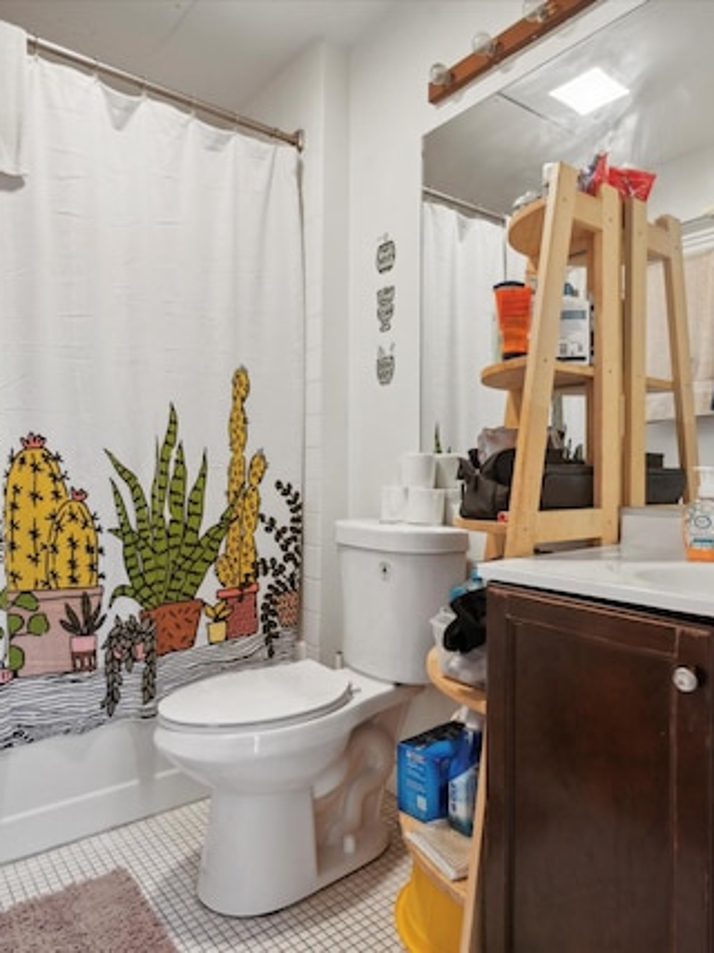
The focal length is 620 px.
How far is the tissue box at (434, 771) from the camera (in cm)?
134.5
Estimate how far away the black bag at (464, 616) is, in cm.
116.1
